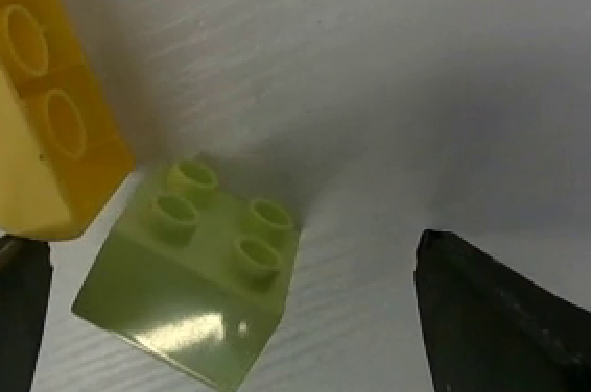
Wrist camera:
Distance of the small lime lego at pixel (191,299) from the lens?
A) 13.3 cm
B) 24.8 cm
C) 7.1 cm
A) 13.3 cm
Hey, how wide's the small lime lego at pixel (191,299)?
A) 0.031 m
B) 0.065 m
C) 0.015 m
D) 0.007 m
A) 0.031 m
